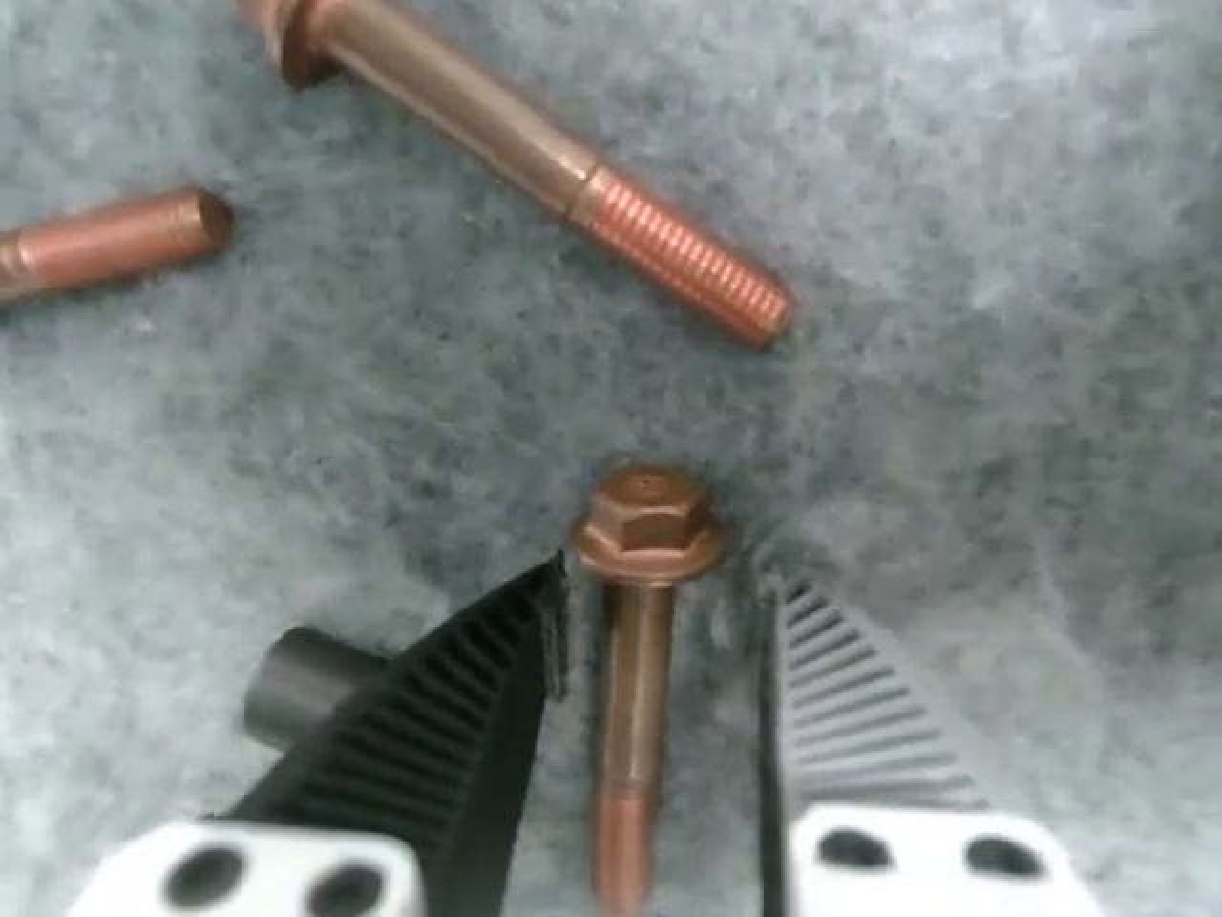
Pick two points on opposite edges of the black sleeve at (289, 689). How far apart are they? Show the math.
True span: about 2.0 cm
Edge pixels: (245, 728), (345, 642)
Apparent span = sqrt((345 - 245)^2 + (728 - 642)^2) = 132 px
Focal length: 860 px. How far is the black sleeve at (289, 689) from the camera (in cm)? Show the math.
Depth = focal length * true span / apparent span = 860 * 2.0 / 132 = 13.0 cm
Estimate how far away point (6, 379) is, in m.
0.126
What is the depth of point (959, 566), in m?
0.111
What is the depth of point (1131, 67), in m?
0.090
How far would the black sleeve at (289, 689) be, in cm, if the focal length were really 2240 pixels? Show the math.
Depth = focal length * true span / apparent span = 2240 * 2.0 / 132 = 33.9 cm
